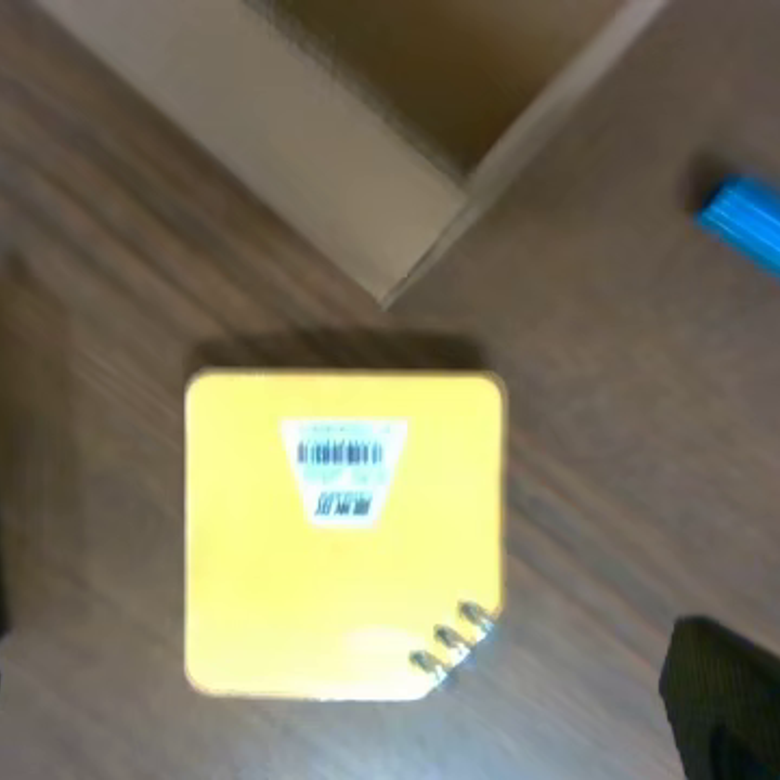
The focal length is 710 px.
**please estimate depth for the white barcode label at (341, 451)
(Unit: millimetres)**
I'd estimate 174 mm.

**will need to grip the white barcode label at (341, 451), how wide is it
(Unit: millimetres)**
Looks like 25 mm.

